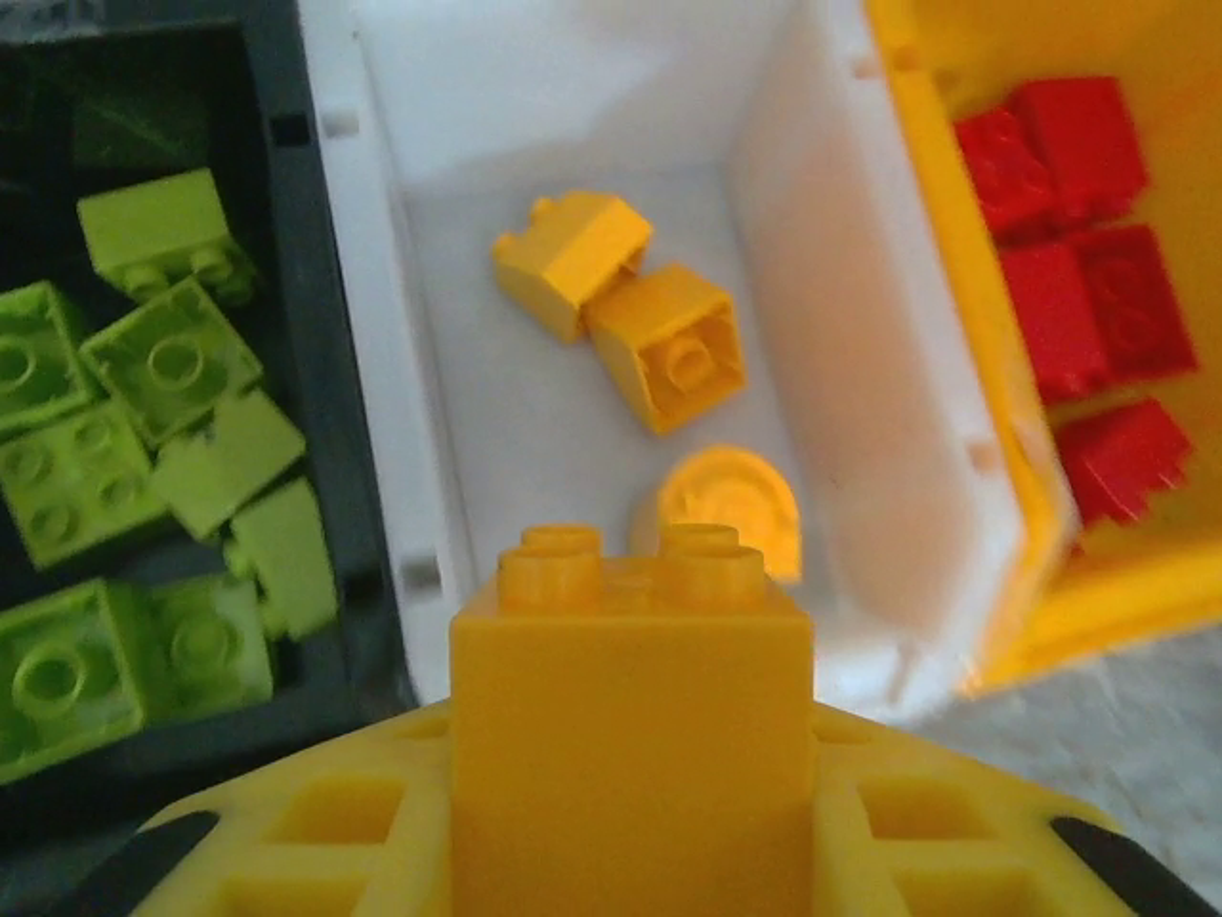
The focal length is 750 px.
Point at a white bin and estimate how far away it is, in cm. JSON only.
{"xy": [739, 119], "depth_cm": 21.4}
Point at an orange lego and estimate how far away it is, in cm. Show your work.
Pixel: (634, 778)
Opposite edges: (453, 721), (808, 721)
Size in the image = 808 - 453 = 355 px
True size ~ 2.9 cm
Depth = focal length * true size / size in the image = 750 * 2.9 / 355 = 6.1 cm
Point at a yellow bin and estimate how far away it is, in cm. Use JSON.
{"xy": [1142, 581], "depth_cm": 18.5}
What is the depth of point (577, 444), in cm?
21.7
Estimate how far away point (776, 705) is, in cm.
6.2
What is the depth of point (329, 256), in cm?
14.0
